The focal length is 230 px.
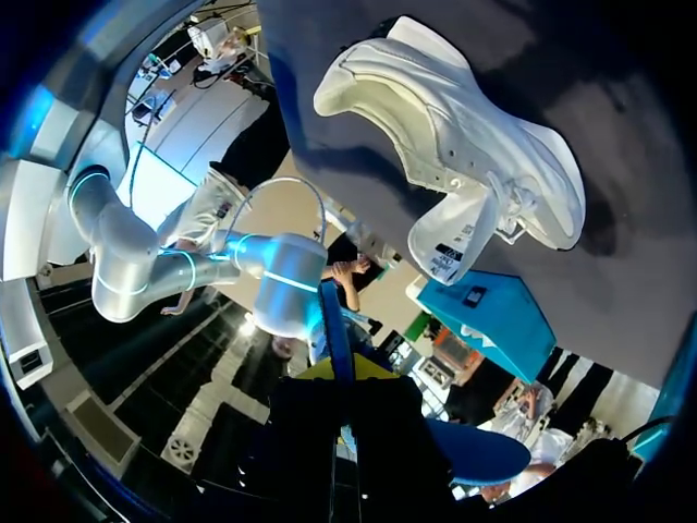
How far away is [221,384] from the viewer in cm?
432.2

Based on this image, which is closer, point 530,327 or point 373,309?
point 530,327

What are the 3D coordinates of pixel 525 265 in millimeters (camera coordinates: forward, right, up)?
(325, 323, 3)

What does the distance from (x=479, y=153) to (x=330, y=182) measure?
27.86 inches

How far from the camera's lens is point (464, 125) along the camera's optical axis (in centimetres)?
11.7

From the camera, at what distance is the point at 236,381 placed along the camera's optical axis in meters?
4.719

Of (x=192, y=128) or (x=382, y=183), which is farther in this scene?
(x=192, y=128)

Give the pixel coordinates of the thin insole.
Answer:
(332, 316)

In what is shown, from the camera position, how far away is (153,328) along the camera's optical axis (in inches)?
148.52

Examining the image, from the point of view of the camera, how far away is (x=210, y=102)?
168.6 centimetres

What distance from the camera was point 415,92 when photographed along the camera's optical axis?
0.382 ft

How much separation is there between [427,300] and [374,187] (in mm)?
362

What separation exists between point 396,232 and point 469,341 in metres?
0.481

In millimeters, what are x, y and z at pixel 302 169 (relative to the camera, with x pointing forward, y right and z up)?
(859, -179, 392)

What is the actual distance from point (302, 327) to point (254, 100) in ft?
8.321

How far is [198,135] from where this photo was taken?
1727 millimetres

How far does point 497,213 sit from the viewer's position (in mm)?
135

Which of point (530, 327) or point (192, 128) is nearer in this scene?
point (530, 327)
